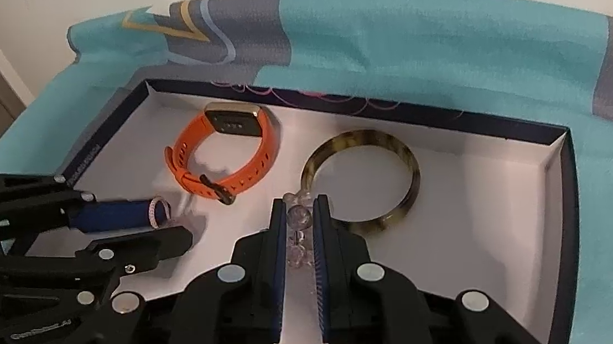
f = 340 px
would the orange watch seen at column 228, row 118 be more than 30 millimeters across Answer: Yes.
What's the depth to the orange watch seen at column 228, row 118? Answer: Approximately 210 millimeters.
